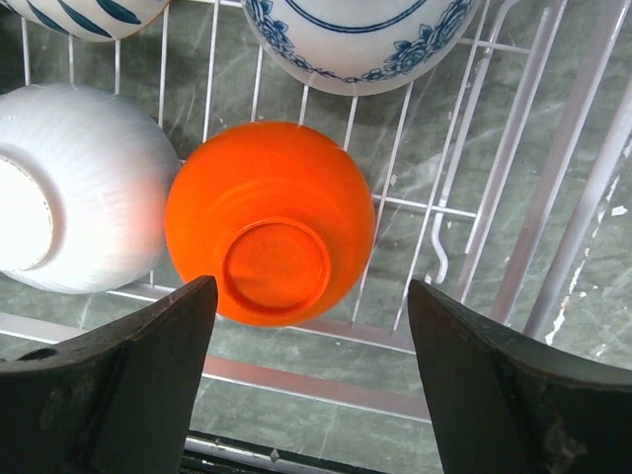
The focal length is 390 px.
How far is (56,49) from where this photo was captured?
0.253 meters

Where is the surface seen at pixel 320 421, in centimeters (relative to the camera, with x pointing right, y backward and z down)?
(0.5, -32.2, 15.2)

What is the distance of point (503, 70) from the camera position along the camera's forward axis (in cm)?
22.8

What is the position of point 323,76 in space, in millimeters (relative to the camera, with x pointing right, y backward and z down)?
(4, -179, -76)

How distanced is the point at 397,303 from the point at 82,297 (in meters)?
0.250

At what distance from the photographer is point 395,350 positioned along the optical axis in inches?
11.49

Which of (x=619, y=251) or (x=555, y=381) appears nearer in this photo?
(x=555, y=381)

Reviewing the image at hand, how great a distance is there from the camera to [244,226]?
16.0cm

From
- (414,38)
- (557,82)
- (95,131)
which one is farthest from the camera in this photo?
(557,82)

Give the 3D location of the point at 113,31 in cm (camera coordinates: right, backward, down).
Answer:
(-9.9, -18.8, -10.3)

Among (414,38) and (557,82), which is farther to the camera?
(557,82)

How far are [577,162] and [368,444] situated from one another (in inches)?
10.44

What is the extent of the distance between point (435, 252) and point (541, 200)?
121 millimetres

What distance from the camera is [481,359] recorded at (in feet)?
0.286

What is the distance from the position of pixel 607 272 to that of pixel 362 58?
0.223 metres

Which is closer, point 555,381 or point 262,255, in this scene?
point 555,381

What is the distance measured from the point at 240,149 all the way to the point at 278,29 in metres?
0.053

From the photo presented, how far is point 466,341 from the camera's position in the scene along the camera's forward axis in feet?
0.312

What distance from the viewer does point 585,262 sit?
257 mm

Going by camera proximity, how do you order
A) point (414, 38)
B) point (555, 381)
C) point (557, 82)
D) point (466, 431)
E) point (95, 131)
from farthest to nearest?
point (557, 82)
point (95, 131)
point (414, 38)
point (466, 431)
point (555, 381)

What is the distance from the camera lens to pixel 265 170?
16.8 centimetres

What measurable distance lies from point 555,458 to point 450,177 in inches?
8.19

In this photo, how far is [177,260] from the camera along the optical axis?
0.634 ft
